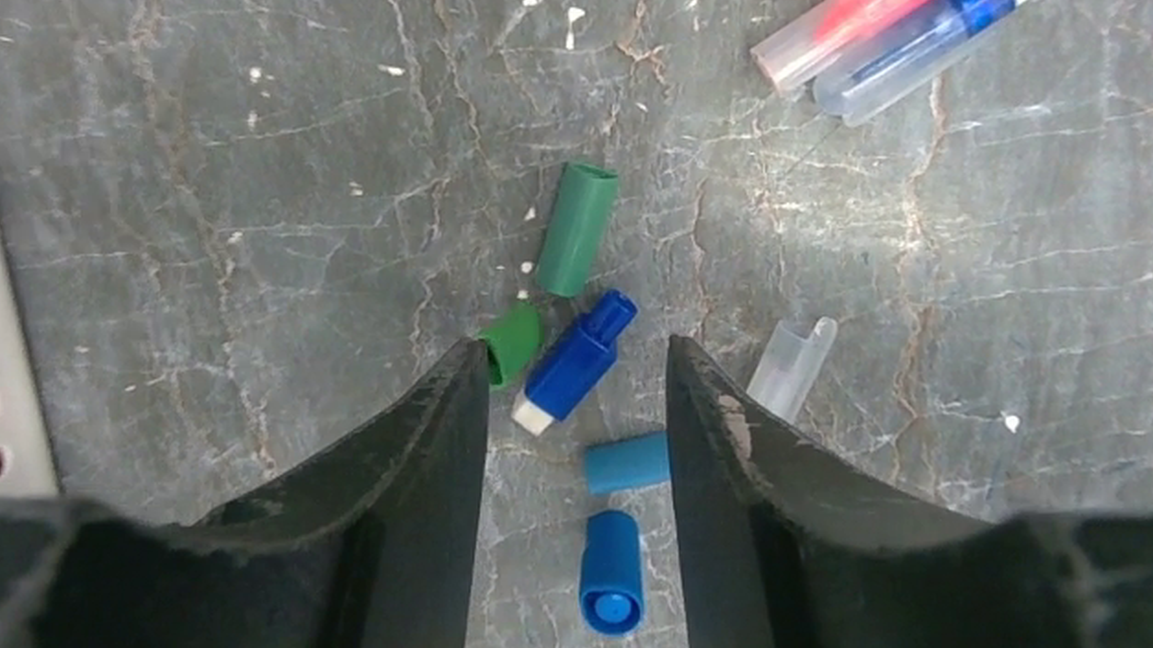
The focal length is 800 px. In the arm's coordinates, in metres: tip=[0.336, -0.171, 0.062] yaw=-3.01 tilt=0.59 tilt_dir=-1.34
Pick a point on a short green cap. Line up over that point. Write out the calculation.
Short green cap: at (512, 343)
Where the gripper would land: (589, 282)
Gap right in the picture: about -0.019 m
Gap up in the picture: about -0.015 m
Picture right, in the arm's axes = (cos(yaw), sin(yaw)) = (cos(-3.01), sin(-3.01)) = (-0.991, -0.131)
Picture up, in the arm's axes = (-sin(yaw), cos(yaw)) = (0.131, -0.991)
Move = gap right * picture right + gap up * picture up = -0.019 * (-0.991, -0.131) + (-0.015) * (0.131, -0.991) = (0.017, 0.017) m
Goal = tip + move = (0.336, -0.171) + (0.017, 0.017) = (0.353, -0.154) m
Length of the move = sqrt(0.017^2 + 0.017^2) = 0.024 m
Already lined up (within 0.02 m)? 0.024 >= 0.02, so no
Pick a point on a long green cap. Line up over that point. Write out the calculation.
Long green cap: at (578, 229)
Where the gripper would land: (589, 282)
Gap right in the picture: about -0.002 m
Gap up in the picture: about 0.014 m
Picture right, in the arm's axes = (cos(yaw), sin(yaw)) = (cos(-3.01), sin(-3.01)) = (-0.991, -0.131)
Picture up, in the arm's axes = (-sin(yaw), cos(yaw)) = (0.131, -0.991)
Move = gap right * picture right + gap up * picture up = -0.002 * (-0.991, -0.131) + 0.014 * (0.131, -0.991) = (0.004, -0.014) m
Goal = tip + move = (0.336, -0.171) + (0.004, -0.014) = (0.340, -0.185) m
Length of the move = sqrt(0.004^2 + (-0.014)^2) = 0.015 m
Already lined up (within 0.02 m)? 0.015 < 0.02, so yes
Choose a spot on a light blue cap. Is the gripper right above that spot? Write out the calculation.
Light blue cap: at (626, 462)
Where the gripper would land: (589, 282)
Gap right in the picture: about 0.009 m
Gap up in the picture: about -0.049 m
Picture right, in the arm's axes = (cos(yaw), sin(yaw)) = (cos(-3.01), sin(-3.01)) = (-0.991, -0.131)
Picture up, in the arm's axes = (-sin(yaw), cos(yaw)) = (0.131, -0.991)
Move = gap right * picture right + gap up * picture up = 0.009 * (-0.991, -0.131) + (-0.049) * (0.131, -0.991) = (-0.015, 0.047) m
Goal = tip + move = (0.336, -0.171) + (-0.015, 0.047) = (0.321, -0.124) m
Length of the move = sqrt((-0.015)^2 + 0.047^2) = 0.049 m
Lined up (within 0.02 m)? 0.049 >= 0.02, so no
